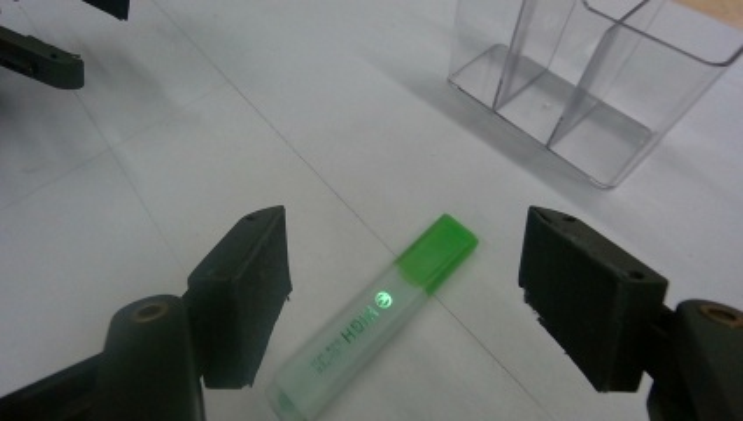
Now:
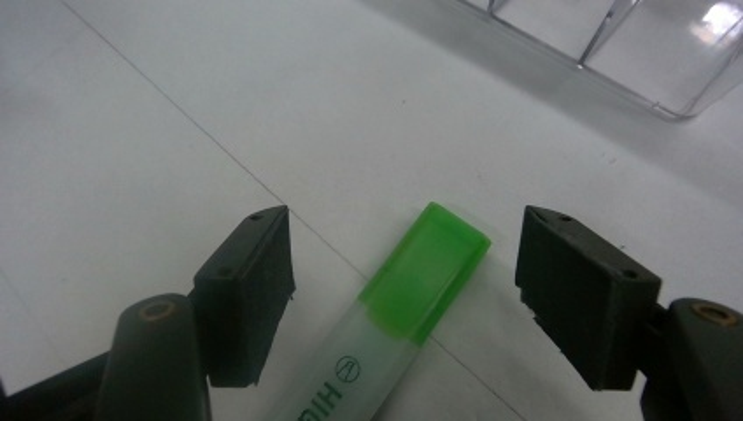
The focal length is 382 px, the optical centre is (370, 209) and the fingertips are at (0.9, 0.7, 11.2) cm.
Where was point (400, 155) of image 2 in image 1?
[426, 187]
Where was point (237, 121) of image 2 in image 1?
[322, 153]
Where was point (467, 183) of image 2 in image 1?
[468, 209]
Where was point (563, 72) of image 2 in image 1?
[535, 151]
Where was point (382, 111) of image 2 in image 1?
[418, 159]
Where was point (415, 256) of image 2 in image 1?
[432, 242]
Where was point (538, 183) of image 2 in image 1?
[514, 217]
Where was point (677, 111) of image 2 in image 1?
[603, 182]
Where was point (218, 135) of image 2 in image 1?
[309, 160]
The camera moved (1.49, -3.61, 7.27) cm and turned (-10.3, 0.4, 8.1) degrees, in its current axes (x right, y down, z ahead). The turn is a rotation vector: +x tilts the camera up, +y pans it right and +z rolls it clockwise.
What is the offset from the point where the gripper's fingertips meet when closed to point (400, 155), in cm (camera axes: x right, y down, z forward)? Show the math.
Match in image 1: (426, 187)
Lens distortion: small
With the camera's turn undone = (426, 187) rotated by (10.3, -0.4, -8.1) degrees = (416, 109)
Shift in y = 109 - 155 = -46 px
Pixels from centre = 109 - 209 = -100 px
Depth = (focal length · move down - pixels from centre · move ahead) / shift = (382 · (-3.61) - (-100) · 7.27) / (-46) = (-1379.02 - (-727)) / (-46) = -652.02 / (-46) = 14.2 cm
Right of the camera = (x - centre x) · depth / focal length = (400 - 370) · 14.2 / 382 = 1.1 cm
Down from the camera = (y - centre y) · depth / focal length = (155 - 209) · 14.2 / 382 = -2.0 cm
From the fingertips = (right, down, depth) - fingertips = (1.1, -2.0, 14.2) - (0.9, 0.7, 11.2) = (0.2, -2.7, 3.0) cm
Between the fingers? no
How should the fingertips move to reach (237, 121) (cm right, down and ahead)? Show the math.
Match in image 1: (322, 153)
Lens distortion: small
With the camera's turn undone = (322, 153) rotated by (10.3, -0.4, -8.1) degrees = (304, 88)
Shift in x = 304 - 237 = 67 px
Pixels from centre = 304 - 370 = -66 px
Depth = (focal length · move right - pixels from centre · move ahead) / shift = (382 · 1.49 - (-66) · 7.27) / 67 = (569.18 - (-479.82)) / 67 = 1049 / 67 = 15.7 cm
Right of the camera = (x - centre x) · depth / focal length = (237 - 370) · 15.7 / 382 = -5.5 cm
Down from the camera = (y - centre y) · depth / focal length = (121 - 209) · 15.7 / 382 = -3.6 cm
From the fingertips = (right, down, depth) - fingertips = (-5.5, -3.6, 15.7) - (0.9, 0.7, 11.2) = (-6.4, -4.3, 4.5) cm
Between the fingers? no
